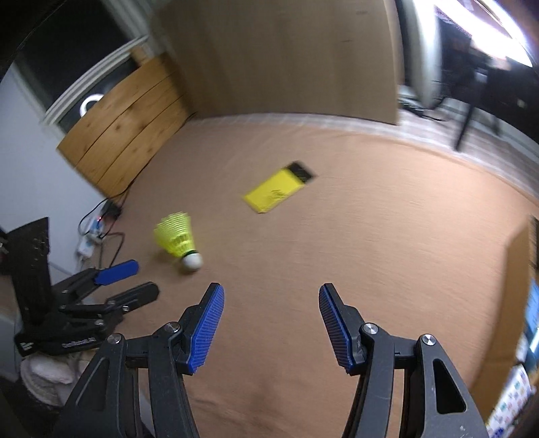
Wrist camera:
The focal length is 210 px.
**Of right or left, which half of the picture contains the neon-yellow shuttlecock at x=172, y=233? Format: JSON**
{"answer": "left"}

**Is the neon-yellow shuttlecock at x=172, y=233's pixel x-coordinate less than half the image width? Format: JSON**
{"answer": "yes"}

